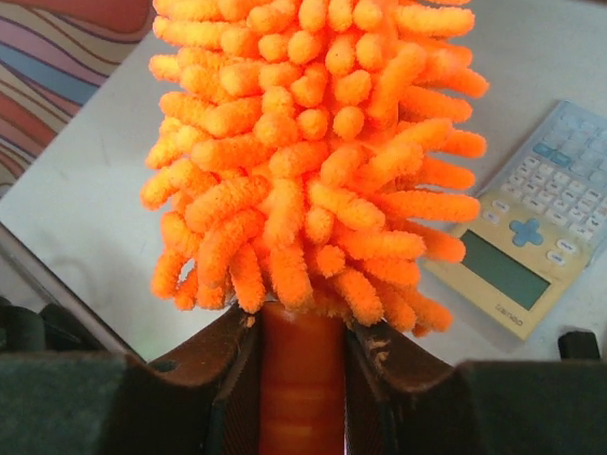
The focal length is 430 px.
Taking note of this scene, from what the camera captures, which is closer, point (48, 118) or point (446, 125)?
point (446, 125)

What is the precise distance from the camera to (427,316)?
0.115 m

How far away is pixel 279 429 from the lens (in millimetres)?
105

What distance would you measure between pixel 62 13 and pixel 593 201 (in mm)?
536

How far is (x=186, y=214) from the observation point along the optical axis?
10.4 cm

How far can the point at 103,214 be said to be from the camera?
0.396m

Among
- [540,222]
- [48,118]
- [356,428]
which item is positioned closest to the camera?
[356,428]

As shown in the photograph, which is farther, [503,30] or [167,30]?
[503,30]

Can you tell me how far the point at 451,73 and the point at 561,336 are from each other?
0.210 m

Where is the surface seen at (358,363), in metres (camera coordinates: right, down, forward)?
(0.011, 0.027, 0.083)

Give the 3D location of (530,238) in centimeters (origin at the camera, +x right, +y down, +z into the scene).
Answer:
(14.5, 0.7, 26.8)

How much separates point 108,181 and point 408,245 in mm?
377

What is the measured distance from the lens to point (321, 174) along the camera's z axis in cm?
10.4

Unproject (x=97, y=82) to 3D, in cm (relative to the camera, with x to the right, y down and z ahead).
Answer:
(-25.3, -17.8, 53.1)

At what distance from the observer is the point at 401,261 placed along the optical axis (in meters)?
0.110

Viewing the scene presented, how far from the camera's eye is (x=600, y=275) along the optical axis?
26.1 centimetres

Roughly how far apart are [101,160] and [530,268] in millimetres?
390

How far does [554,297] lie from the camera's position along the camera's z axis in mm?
251

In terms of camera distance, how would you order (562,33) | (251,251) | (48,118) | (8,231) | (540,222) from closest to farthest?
(251,251) < (540,222) < (562,33) < (8,231) < (48,118)

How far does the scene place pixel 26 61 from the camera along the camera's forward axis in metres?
0.466

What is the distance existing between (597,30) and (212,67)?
35.9cm

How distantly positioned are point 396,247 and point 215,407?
61mm
